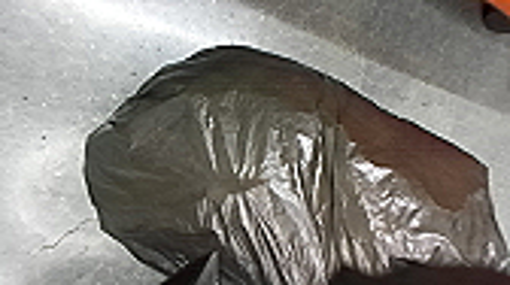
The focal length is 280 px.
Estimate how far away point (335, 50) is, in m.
0.459
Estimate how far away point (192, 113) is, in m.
0.189
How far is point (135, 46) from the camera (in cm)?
33.8
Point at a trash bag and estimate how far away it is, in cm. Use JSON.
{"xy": [250, 168], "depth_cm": 17.9}
